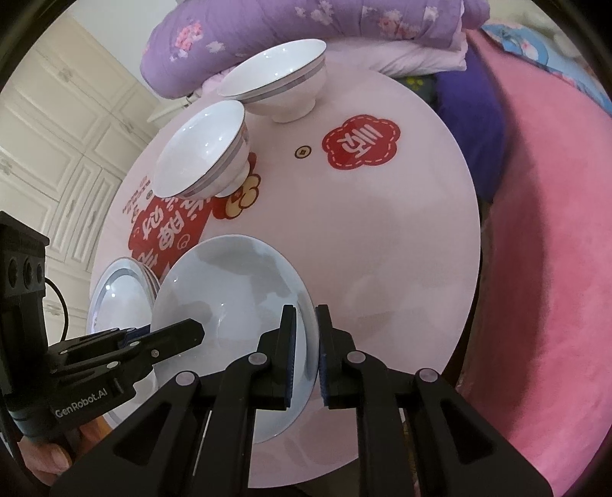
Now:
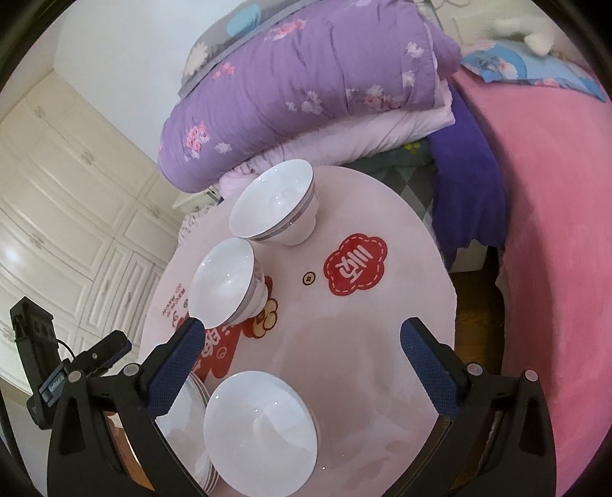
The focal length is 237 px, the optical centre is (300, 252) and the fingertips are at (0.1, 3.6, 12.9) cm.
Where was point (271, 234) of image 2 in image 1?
[265, 93]
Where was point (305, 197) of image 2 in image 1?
[312, 63]
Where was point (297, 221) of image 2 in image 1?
[298, 88]
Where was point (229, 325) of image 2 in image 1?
[196, 201]
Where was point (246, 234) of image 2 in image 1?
[237, 92]
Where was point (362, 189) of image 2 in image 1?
[373, 83]
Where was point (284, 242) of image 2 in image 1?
[275, 119]
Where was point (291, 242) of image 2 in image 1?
[283, 119]
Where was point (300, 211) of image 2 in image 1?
[304, 76]
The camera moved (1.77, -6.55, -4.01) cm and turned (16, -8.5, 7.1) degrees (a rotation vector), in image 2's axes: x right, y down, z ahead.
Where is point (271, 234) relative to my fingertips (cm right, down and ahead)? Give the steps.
Same point in image 1: (265, 93)
Lens distortion: too large to triangulate
Estimated depth ≈ 24.6 cm
Right of the camera = (x - centre x) × depth / focal length = (271 - 300) × 24.6 / 237 = -3.0 cm
Down from the camera = (y - centre y) × depth / focal length = (234 - 252) × 24.6 / 237 = -1.9 cm
From the fingertips = (right, down, depth) - fingertips = (-3.0, -1.9, 24.6) - (0.1, 3.6, 12.9) = (-3.1, -5.5, 11.7) cm
Would the fingertips close on that exact spot? no
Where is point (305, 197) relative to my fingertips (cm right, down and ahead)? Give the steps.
Same point in image 1: (312, 63)
Lens distortion: too large to triangulate
Estimated depth ≈ 23.9 cm
Right of the camera = (x - centre x) × depth / focal length = (305 - 300) × 23.9 / 237 = 0.5 cm
Down from the camera = (y - centre y) × depth / focal length = (197 - 252) × 23.9 / 237 = -5.5 cm
From the fingertips = (right, down, depth) - fingertips = (0.5, -5.5, 23.9) - (0.1, 3.6, 12.9) = (0.4, -9.1, 11.0) cm
Would the fingertips close on that exact spot? no
